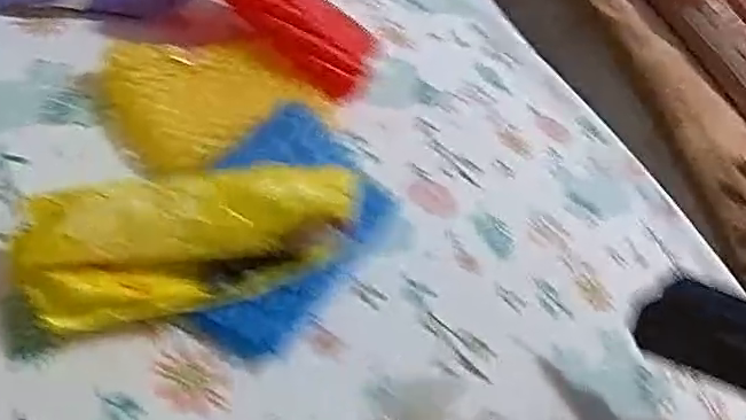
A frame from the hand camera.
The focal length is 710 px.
Would lifting the yellow wrapper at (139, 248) straight up in the picture leave it on the left side of the image?
yes
Would a gripper entering from the left border of the photo reach the yellow wrapper sooner than one entering from the right border?
yes
